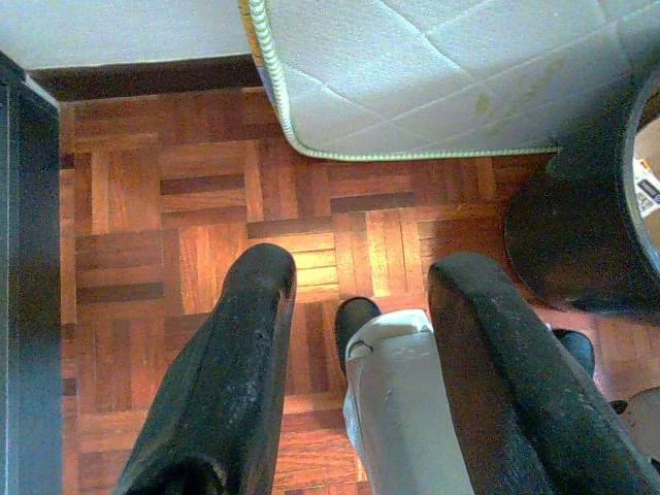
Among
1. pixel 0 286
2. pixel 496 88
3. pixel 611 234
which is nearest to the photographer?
pixel 611 234

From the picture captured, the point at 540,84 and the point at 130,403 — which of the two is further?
the point at 130,403

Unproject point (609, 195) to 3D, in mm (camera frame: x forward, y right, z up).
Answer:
(343, 227, 42)

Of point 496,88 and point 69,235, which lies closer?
point 496,88

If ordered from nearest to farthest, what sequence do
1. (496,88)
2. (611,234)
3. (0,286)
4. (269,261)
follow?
(269,261)
(611,234)
(496,88)
(0,286)

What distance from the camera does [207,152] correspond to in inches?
24.85

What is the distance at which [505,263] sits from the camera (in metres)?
0.616

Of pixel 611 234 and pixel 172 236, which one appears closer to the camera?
pixel 611 234

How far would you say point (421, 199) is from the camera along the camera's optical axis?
0.627 metres

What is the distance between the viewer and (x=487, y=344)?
68mm

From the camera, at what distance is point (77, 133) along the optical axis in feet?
2.073

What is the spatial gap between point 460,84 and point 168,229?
0.446 meters

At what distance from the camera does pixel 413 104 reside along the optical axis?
429 mm

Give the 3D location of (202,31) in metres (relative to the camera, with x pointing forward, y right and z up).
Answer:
(0.514, -0.161, 0.264)

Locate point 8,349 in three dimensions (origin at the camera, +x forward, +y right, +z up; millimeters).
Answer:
(520, -403, -128)

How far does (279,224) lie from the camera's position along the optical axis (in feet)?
2.045

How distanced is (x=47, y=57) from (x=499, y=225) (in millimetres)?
661

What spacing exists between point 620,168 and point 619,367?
1.343 feet

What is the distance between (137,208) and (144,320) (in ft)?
0.540

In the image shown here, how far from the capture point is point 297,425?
1.934 ft

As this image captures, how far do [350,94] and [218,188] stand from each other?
302 millimetres

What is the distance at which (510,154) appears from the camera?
2.050 feet

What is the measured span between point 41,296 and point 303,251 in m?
0.365
